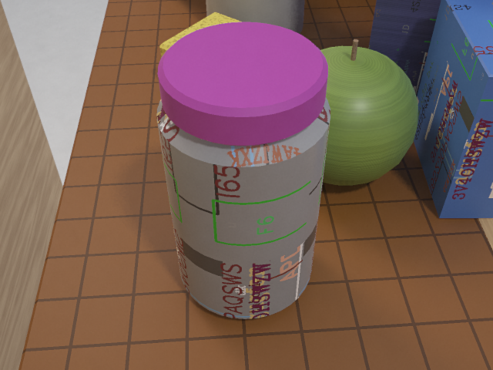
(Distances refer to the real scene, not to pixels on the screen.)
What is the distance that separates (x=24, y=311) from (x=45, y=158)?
29.8 cm

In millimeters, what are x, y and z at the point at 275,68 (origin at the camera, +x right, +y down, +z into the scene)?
(9, -38, 180)

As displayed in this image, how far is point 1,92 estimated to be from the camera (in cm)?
84.1

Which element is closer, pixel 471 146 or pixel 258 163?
pixel 258 163

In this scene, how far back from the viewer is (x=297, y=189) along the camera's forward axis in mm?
192

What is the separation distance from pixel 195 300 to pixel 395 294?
0.092 m

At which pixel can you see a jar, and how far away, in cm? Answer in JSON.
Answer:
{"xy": [244, 163], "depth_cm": 17.6}

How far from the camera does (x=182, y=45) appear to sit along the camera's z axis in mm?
191

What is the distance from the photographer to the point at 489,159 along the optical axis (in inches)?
10.11

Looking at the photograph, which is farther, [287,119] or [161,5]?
[161,5]

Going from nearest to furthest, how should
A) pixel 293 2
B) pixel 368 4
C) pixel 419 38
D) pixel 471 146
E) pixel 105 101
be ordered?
pixel 471 146 < pixel 419 38 < pixel 105 101 < pixel 293 2 < pixel 368 4

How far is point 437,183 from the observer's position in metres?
0.287

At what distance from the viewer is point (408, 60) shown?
1.058ft

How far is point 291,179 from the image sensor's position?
18.6cm

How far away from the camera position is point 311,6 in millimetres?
459

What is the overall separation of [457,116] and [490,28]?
0.042 meters

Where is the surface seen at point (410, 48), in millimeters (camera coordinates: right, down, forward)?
(95, -79, 317)

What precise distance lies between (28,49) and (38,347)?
216.3 cm
